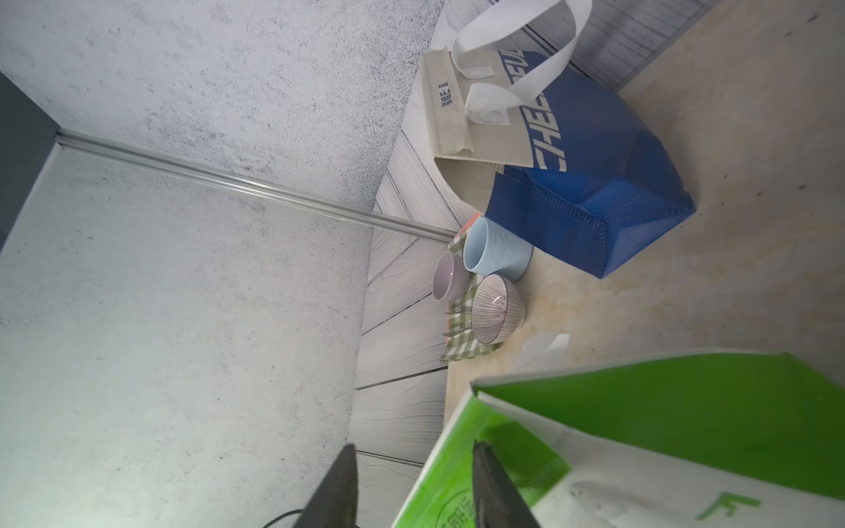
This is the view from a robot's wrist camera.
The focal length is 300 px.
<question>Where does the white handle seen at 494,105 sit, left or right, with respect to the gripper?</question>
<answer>Right</answer>
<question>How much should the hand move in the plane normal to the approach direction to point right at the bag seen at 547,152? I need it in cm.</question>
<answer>10.6 centimeters to the right / 6.6 centimeters up</answer>
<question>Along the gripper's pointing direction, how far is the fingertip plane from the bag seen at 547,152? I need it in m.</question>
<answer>0.203 meters</answer>
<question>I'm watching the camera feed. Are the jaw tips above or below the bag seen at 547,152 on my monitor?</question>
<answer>Below</answer>
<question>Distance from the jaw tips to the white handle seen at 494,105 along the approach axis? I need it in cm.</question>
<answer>22.2 centimeters</answer>
